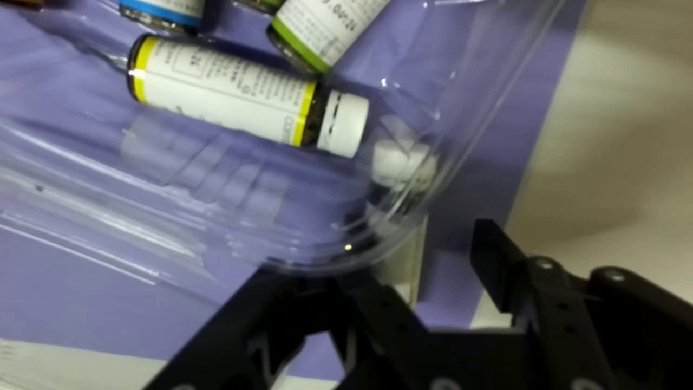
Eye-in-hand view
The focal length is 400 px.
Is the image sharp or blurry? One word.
Blurry
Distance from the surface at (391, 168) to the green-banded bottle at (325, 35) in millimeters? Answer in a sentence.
A string stretched from the green-banded bottle at (325, 35) to the surface at (391, 168) would measure 54 millimeters.
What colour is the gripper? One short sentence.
The gripper is black.
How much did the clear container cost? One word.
Unknown
